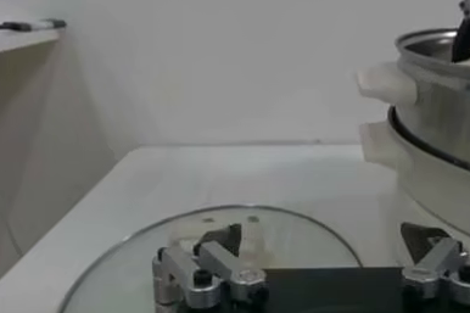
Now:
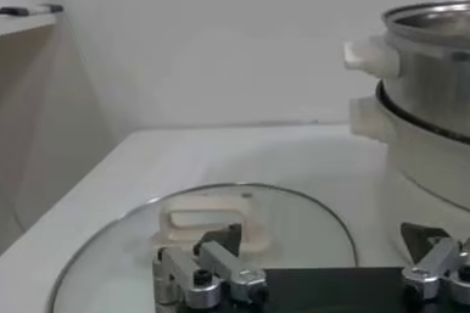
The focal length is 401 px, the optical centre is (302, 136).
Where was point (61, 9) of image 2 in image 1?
[64, 24]
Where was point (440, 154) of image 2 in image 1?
[457, 184]
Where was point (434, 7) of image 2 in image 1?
[446, 33]
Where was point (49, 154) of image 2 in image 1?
[45, 170]
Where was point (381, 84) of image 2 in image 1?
[393, 109]
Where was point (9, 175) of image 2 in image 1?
[3, 191]
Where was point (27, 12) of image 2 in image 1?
[29, 28]
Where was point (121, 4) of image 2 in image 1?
[125, 20]
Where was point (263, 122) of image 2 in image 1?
[265, 141]
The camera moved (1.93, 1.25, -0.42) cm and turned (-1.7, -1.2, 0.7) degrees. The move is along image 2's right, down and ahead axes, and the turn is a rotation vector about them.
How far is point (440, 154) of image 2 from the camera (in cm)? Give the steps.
Match in image 1: (457, 184)
Lens distortion: small
Corrected for the turn = (457, 184) rotated by (1.7, 1.2, -0.7) degrees = (467, 170)
Disparity in x = 467 − 440 = 27 px
Pixels from centre = 467 − 302 = 165 px
Depth = (focal length × move right − pixels from centre × move ahead) / disparity = (401 × 1.93 − 165 × (-0.42)) / 27 = (773.93 − (-69.3)) / 27 = 843.23 / 27 = 31.2 cm
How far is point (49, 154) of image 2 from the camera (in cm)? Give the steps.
Match in image 1: (45, 170)
Lens distortion: small
Corrected for the turn = (45, 170) rotated by (1.7, 1.2, -0.7) degrees = (58, 161)
Disparity in x = 58 − 49 = 9 px, too small to triangulate
Estimated depth ≈ 75.0 cm
